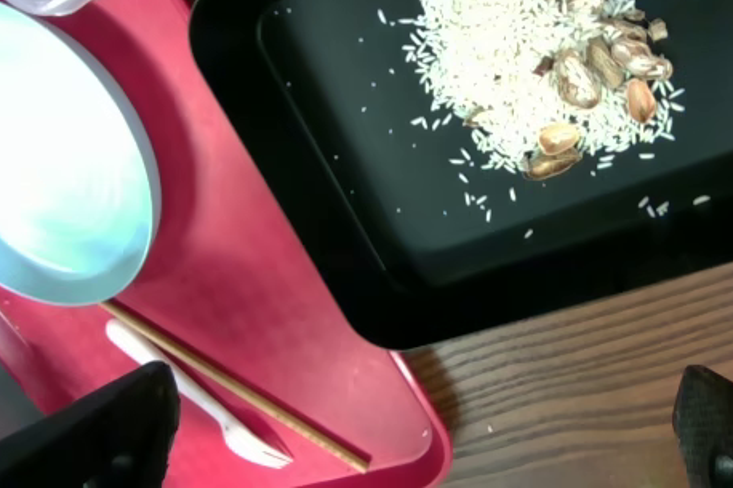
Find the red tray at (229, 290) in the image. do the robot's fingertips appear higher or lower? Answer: In the image, the robot's fingertips appear lower than the red tray at (229, 290).
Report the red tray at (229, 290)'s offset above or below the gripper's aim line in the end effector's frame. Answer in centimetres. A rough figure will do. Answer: The TCP, moving up or down in the tool frame to center on the red tray at (229, 290), needs to go 11 cm down.
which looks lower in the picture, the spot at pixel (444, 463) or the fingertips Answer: The spot at pixel (444, 463) is lower in the picture.
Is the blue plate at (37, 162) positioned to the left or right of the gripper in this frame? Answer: That's left.
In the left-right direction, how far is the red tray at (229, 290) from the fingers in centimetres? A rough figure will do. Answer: 12 cm left to line up with the red tray.
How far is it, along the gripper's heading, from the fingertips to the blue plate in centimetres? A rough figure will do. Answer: Close to 22 cm.
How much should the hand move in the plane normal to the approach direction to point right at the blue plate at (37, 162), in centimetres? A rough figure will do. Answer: Aligning the claw with the blue plate at (37, 162) in gripper coordinates takes 23 cm left and 4 cm down.
